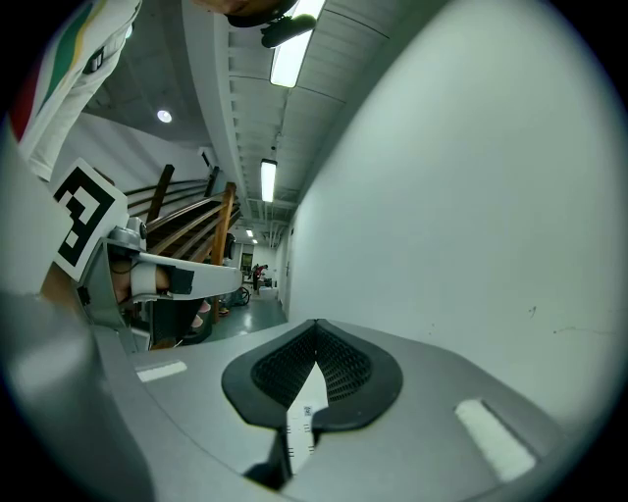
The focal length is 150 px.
[INFO] front-most of the spot at pixel (229,200), the spot at pixel (243,227): the spot at pixel (229,200)
[INFO] dist the spot at pixel (316,181) to the spot at pixel (271,256): 3.39m
[INFO] 3D dist the spot at pixel (307,274) to the spot at pixel (243,227): 3.15m
[INFO] the spot at pixel (316,181) range from camera: 1.76m
[INFO] depth to the spot at pixel (345,115): 1.05m
[INFO] measured depth of the spot at pixel (307,274): 1.66m
[INFO] the spot at pixel (271,256) observed depth: 4.63m
